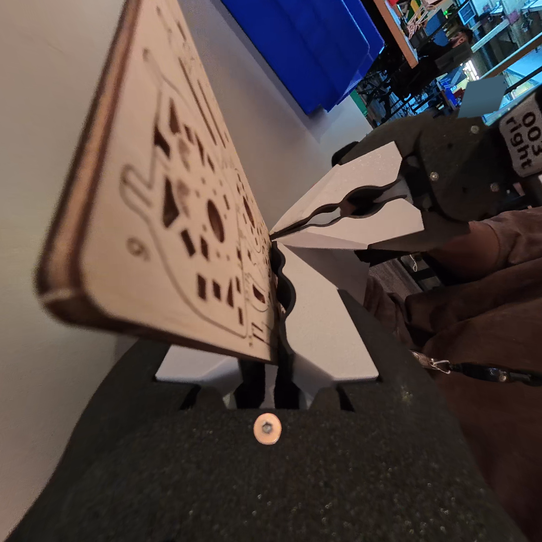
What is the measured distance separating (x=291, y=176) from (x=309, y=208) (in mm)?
130

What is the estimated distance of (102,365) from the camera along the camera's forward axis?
0.105 m

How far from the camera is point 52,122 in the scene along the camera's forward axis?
0.412 ft

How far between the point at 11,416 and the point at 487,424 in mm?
324

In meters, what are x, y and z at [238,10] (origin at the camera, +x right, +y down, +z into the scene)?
(-0.042, -0.337, 0.293)

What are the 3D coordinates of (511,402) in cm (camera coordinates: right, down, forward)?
(21.7, 11.9, 20.5)

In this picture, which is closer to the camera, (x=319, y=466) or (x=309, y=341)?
(x=319, y=466)

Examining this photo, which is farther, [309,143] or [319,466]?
[309,143]

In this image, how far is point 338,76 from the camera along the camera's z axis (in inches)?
11.56

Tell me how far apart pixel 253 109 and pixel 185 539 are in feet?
1.036

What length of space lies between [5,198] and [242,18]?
36.6 centimetres

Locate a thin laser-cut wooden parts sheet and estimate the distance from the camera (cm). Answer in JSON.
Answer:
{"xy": [164, 211], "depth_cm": 4.3}

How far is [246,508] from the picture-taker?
4.0 centimetres

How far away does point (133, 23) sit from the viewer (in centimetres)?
4.4

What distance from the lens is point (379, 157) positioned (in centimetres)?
15.0

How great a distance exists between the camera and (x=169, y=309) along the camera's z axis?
3.9 centimetres

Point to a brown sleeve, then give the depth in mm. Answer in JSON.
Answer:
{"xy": [483, 308], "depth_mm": 287}

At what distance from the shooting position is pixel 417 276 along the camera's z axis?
4.375ft

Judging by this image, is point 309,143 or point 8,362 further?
point 309,143
